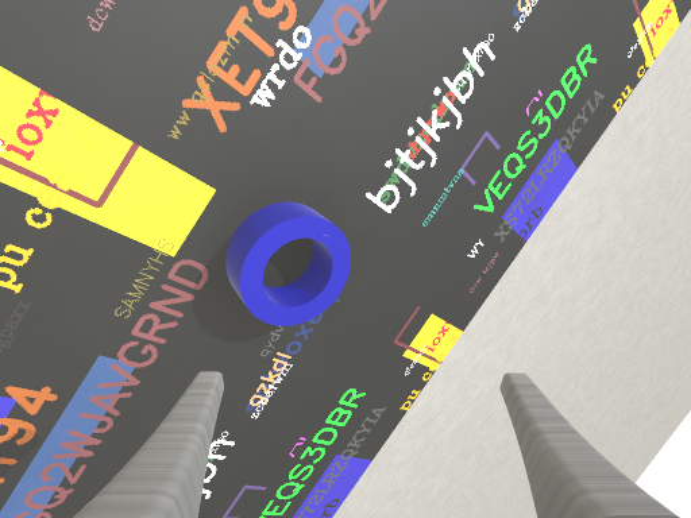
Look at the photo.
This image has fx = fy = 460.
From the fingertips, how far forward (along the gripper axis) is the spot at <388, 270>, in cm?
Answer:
10.7 centimeters.
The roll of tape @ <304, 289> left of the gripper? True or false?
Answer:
True.
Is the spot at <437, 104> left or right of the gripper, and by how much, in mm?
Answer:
41 millimeters to the right.
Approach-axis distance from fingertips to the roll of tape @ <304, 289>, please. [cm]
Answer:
7.4 centimeters.
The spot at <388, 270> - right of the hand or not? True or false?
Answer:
True.
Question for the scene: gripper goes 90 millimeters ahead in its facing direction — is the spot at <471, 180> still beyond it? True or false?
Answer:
True.
